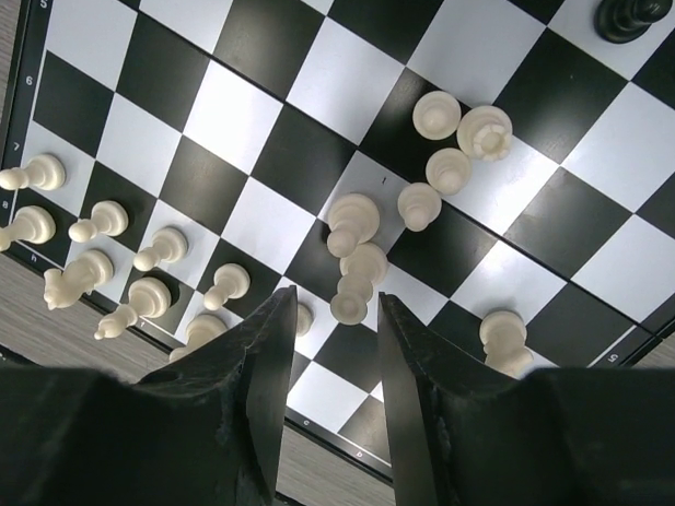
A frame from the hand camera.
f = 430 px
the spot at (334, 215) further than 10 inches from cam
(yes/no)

No

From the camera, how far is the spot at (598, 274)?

Roughly 6.2 inches

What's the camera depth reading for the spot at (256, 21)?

Roughly 5.8 inches

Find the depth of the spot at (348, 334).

Roughly 7.5 inches

